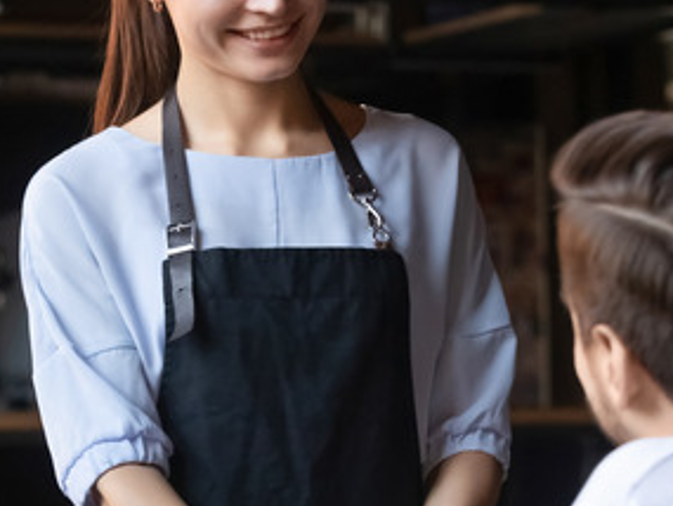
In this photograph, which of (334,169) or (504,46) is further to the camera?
(504,46)

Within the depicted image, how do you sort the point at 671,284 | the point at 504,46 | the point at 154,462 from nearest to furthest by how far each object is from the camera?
the point at 671,284
the point at 154,462
the point at 504,46

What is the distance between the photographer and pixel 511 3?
6381mm

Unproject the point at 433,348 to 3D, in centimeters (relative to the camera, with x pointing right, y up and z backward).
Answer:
(8, -8, -196)

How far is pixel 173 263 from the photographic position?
6.16 ft

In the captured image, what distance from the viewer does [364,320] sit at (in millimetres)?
1888

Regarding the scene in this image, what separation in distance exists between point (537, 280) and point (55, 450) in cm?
636

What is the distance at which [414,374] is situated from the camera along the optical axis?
1.94 metres

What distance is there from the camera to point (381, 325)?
1.90 meters

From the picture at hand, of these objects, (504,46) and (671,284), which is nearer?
(671,284)

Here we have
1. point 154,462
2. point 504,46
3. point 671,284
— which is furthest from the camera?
point 504,46

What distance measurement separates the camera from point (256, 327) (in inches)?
73.9

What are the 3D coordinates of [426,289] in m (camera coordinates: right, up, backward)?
(0.08, -0.03, -1.95)

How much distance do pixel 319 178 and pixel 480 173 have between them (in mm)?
6343

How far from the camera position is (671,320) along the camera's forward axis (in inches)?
43.8

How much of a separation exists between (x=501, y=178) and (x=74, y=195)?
641cm

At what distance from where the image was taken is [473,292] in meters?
1.99

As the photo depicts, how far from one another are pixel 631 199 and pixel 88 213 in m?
0.86

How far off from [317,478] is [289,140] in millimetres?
301

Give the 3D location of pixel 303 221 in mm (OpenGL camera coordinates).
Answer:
(-28, 27, -1924)

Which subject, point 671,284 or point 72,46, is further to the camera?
point 72,46

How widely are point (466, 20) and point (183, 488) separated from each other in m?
5.20

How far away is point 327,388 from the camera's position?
1875mm
